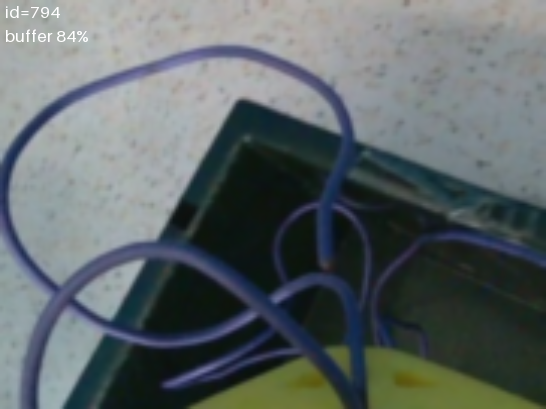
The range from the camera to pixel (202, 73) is 29.2 cm.
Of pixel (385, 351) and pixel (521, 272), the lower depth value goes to pixel (385, 351).
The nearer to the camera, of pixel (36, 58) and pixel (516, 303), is pixel (516, 303).
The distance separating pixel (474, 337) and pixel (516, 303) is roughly 1.7 cm.
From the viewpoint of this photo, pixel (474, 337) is 19.6 cm away.
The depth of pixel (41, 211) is 31.2 cm.
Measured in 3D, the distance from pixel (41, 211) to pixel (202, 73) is 10.0 cm.
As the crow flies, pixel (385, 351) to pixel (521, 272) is 7.9 cm.
